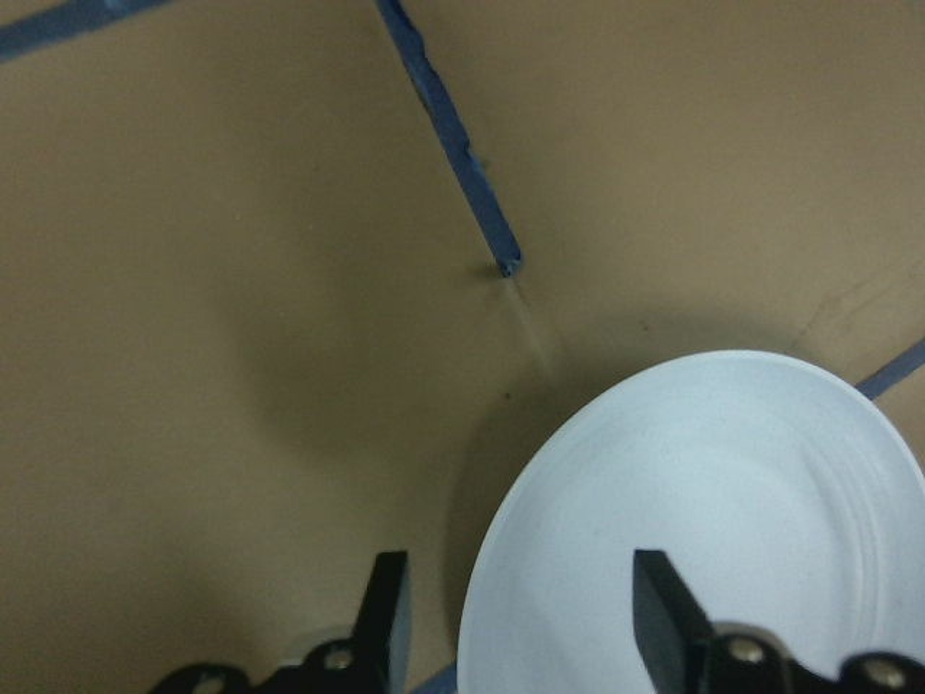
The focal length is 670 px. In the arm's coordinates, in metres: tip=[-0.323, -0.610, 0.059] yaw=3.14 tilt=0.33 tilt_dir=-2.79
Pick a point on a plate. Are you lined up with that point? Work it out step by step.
Plate: at (746, 463)
Going straight down, the gripper lands at: (438, 517)
Error right in the picture ≈ 0.126 m
Error up in the picture ≈ 0.010 m
Picture right, in the arm's axes = (cos(yaw), sin(yaw)) = (cos(3.14), sin(3.14)) = (-1.000, 0.002)
Picture up, in the arm's axes = (-sin(yaw), cos(yaw)) = (-0.002, -1.000)
Move = error right * picture right + error up * picture up = 0.126 * (-1.000, 0.002) + 0.010 * (-0.002, -1.000) = (-0.126, -0.010) m
New position = tip + move = (-0.323, -0.610) + (-0.126, -0.010) = (-0.449, -0.620) m
Distance to move = sqrt((-0.126)^2 + (-0.010)^2) = 0.126 m
Lined up (within 0.02 m)? 0.126 >= 0.02, so no
